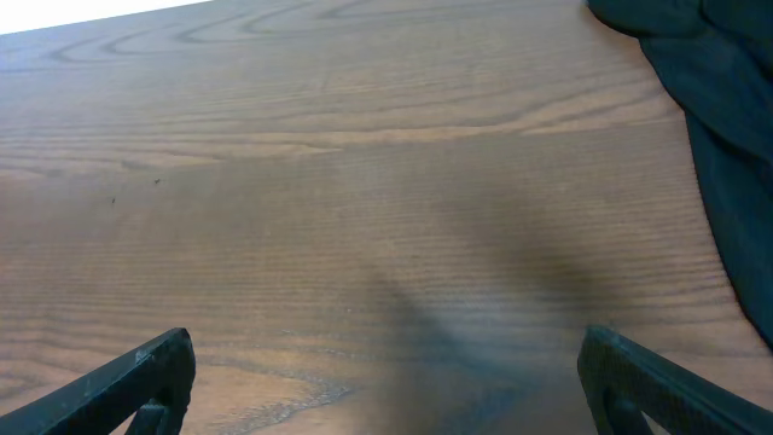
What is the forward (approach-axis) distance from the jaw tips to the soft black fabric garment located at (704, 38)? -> 26.3 centimetres
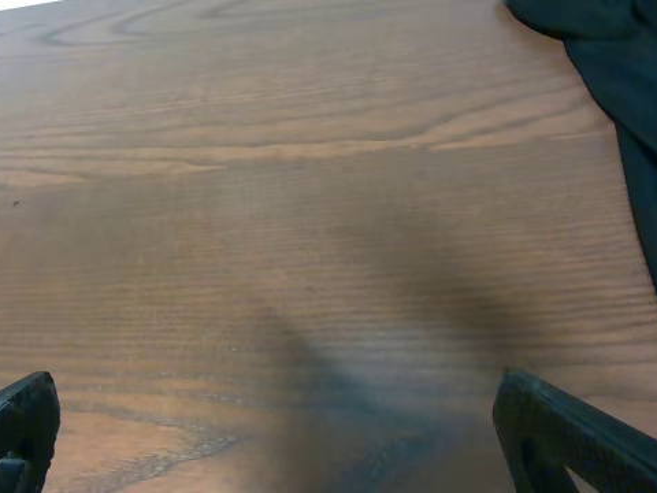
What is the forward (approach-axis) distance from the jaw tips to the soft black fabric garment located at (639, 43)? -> 25.8 centimetres
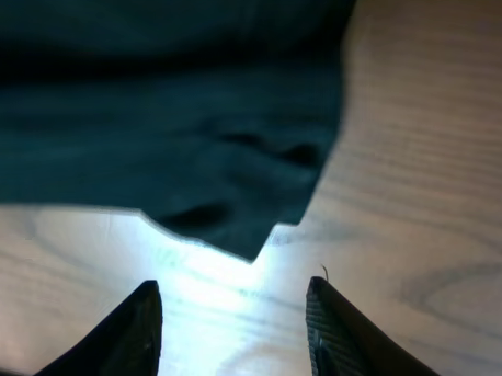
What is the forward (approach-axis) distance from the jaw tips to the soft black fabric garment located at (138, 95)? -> 9.6 centimetres
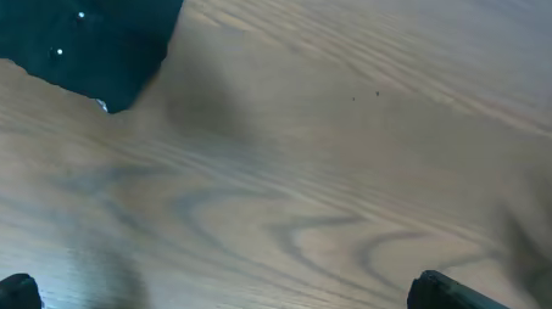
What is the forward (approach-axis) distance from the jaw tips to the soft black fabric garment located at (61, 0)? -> 29.8 centimetres
